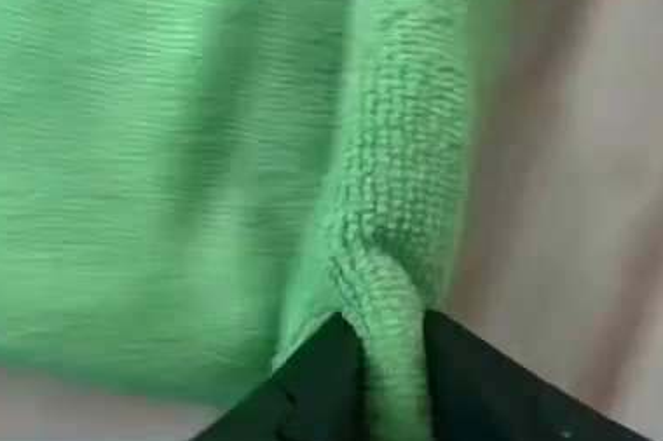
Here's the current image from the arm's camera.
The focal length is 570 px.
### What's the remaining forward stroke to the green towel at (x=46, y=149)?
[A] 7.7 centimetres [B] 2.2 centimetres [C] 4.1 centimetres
[B] 2.2 centimetres

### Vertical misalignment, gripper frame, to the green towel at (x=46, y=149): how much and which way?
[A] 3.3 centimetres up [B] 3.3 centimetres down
[A] 3.3 centimetres up

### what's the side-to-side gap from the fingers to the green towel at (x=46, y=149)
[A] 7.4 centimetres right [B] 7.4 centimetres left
[B] 7.4 centimetres left

